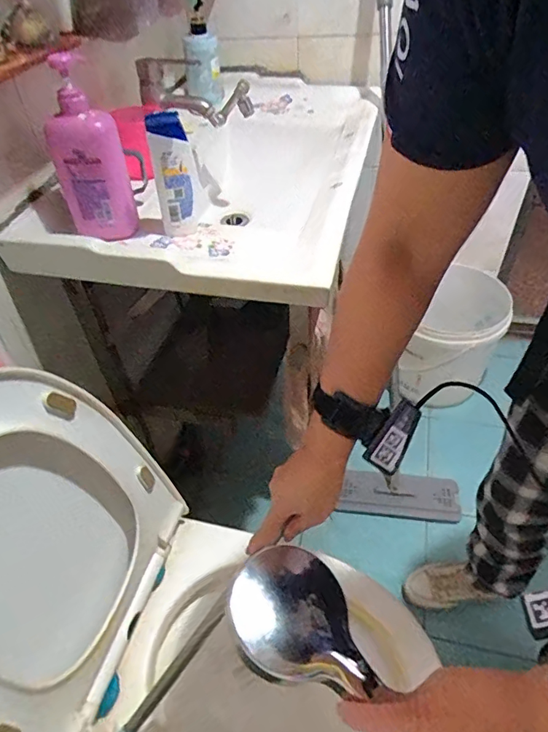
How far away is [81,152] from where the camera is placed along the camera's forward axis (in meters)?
0.60

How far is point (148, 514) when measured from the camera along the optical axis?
67.3 centimetres

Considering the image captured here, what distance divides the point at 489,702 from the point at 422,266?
1.042 ft

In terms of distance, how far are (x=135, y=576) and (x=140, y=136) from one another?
643 millimetres

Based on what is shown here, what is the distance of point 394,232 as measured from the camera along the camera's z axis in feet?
1.22

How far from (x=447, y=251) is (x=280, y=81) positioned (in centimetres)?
91.6

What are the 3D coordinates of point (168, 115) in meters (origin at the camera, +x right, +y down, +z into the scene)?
(-0.131, -0.310, 0.584)

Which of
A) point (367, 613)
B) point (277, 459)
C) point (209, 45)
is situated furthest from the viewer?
point (277, 459)

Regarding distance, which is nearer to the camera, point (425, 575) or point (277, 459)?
point (425, 575)

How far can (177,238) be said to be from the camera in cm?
69.8

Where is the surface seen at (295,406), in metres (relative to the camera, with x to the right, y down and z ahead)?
(0.044, 0.082, 0.957)

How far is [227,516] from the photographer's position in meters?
1.25

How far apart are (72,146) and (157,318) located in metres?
0.50

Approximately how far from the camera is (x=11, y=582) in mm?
541

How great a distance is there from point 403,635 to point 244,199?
0.88 metres

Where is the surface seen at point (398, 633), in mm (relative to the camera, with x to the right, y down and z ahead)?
(168, 360, 633)

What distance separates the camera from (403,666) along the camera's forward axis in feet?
2.02

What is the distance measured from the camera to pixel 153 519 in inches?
26.84

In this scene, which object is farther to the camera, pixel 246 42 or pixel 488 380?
pixel 488 380

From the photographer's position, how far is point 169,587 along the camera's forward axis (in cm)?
69.8

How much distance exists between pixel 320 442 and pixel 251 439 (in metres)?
0.90

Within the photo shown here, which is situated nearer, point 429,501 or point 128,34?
point 128,34

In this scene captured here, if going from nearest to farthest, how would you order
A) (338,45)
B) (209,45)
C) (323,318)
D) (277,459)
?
1. (323,318)
2. (209,45)
3. (338,45)
4. (277,459)
